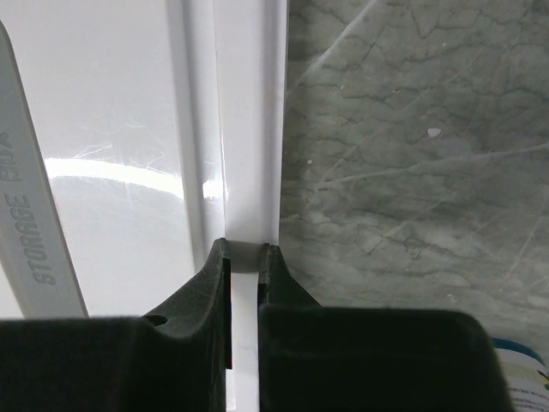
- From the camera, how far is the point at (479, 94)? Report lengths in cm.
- 12.8 centimetres
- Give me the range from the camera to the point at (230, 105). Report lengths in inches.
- 5.0 inches
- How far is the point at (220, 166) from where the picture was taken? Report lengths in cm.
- 15.1 centimetres
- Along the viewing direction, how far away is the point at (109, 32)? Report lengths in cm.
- 13.3 centimetres
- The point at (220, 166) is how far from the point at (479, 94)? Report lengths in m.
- 0.098 metres
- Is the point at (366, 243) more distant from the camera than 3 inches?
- Yes
